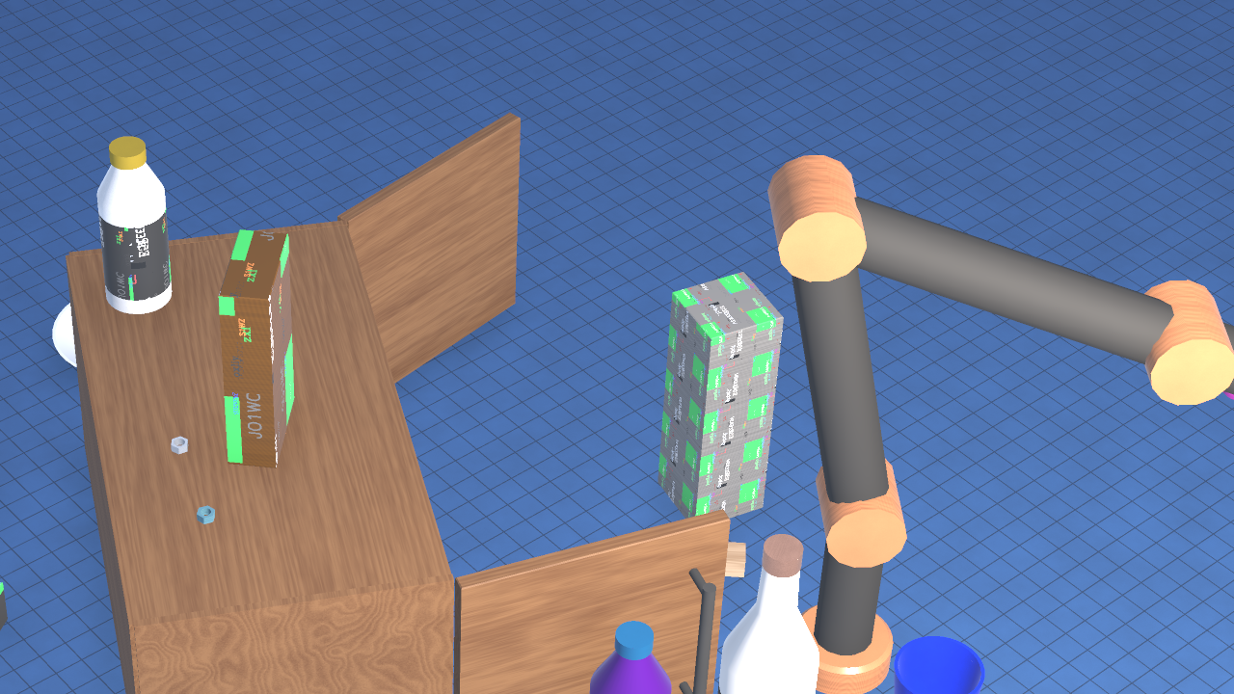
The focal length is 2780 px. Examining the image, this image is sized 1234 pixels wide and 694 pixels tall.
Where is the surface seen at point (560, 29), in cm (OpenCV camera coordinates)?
(-6.4, -36.1, 316.3)

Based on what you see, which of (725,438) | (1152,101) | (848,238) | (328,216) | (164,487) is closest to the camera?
(848,238)

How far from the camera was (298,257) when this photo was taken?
2449 millimetres

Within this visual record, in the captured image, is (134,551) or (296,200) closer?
(134,551)

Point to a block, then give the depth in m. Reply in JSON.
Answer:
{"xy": [736, 559], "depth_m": 2.481}

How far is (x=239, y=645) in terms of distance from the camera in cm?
213.6

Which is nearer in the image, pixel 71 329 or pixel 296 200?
pixel 71 329

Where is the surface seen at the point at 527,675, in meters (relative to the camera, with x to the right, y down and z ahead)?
(-0.072, 0.264, 2.237)

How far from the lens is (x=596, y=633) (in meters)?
2.239

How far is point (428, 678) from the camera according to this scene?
7.260 feet

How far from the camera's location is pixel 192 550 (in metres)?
2.161

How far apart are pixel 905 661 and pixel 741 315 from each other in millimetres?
338

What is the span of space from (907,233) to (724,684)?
0.381 metres

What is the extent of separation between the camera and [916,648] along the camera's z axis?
90.39 inches

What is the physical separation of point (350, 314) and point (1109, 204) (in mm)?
947

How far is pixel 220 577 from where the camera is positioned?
2140 millimetres

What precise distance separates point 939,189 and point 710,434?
0.609 metres

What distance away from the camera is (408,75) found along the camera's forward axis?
307.7 cm
